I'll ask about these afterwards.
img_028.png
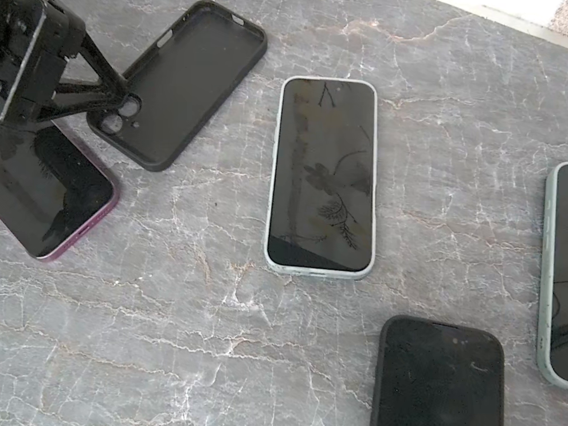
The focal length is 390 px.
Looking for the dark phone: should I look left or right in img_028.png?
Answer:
left
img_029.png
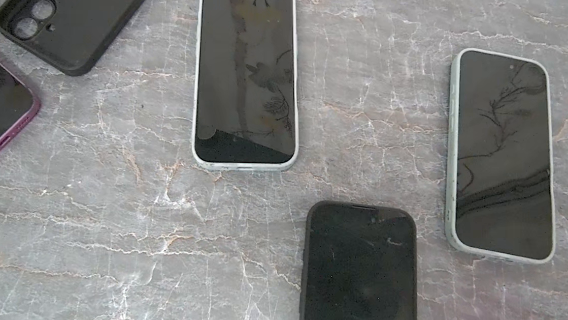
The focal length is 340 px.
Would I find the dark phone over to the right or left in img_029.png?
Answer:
right
